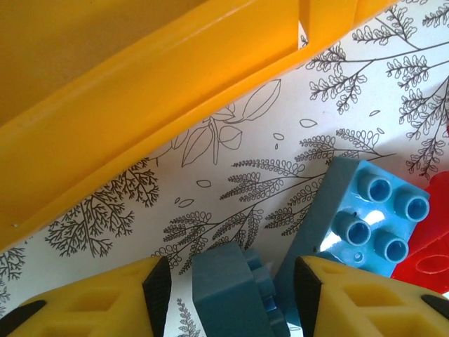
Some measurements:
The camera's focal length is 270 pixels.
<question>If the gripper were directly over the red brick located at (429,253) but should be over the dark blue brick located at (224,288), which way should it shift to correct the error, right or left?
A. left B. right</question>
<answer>A</answer>
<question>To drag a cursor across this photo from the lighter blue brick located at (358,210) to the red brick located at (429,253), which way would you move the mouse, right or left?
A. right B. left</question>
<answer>A</answer>
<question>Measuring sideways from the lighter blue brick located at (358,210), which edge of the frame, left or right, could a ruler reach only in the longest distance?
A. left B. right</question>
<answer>A</answer>
